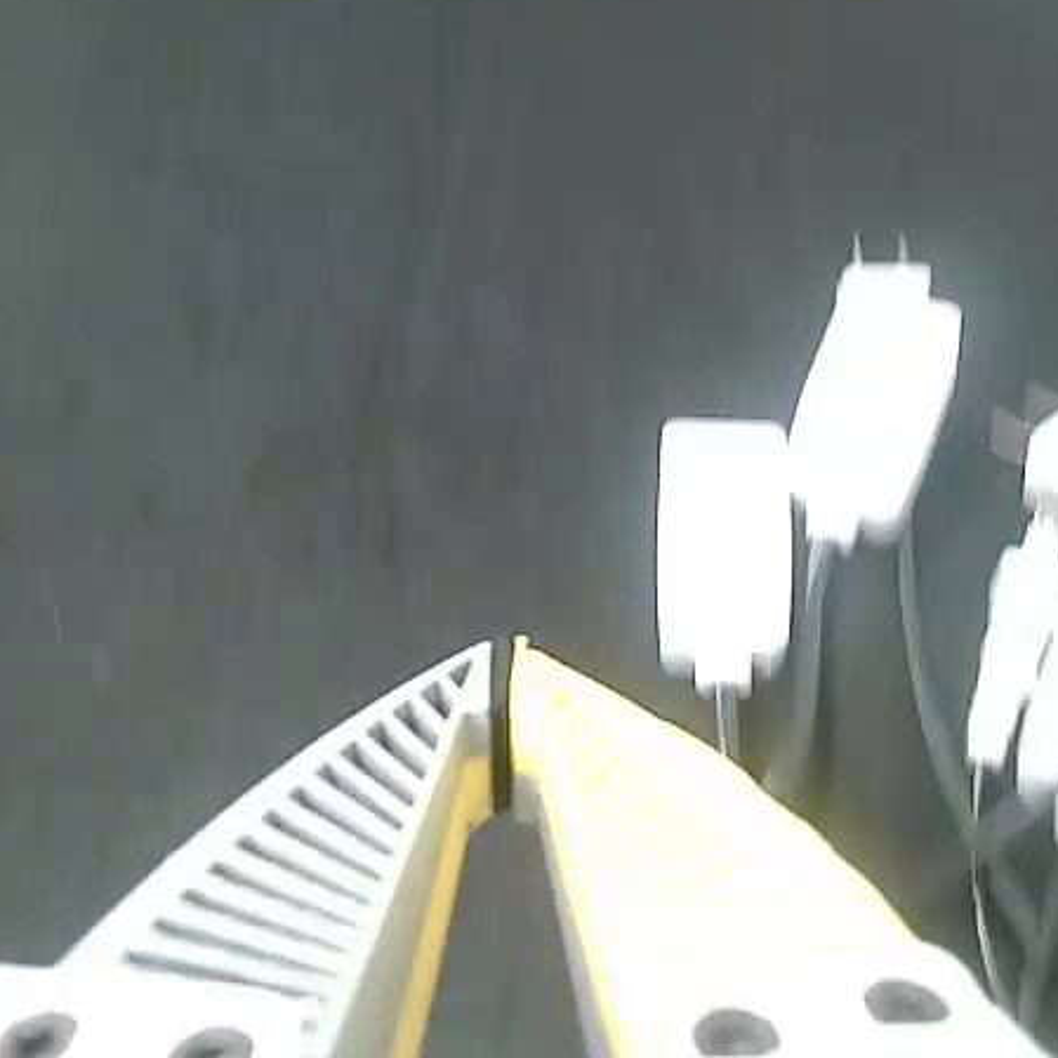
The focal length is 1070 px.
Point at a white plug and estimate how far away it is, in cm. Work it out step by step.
Pixel: (873, 404)
Opposite edges: (807, 380), (938, 425)
Size in the image = sqrt((938 - 807)**2 + (425 - 380)**2) = 139 px
Real size ~ 3.3 cm
Depth = focal length * real size / size in the image = 1070 * 3.3 / 139 = 25.4 cm
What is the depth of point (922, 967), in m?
0.075
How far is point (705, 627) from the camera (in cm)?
23.3
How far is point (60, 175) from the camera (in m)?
0.343
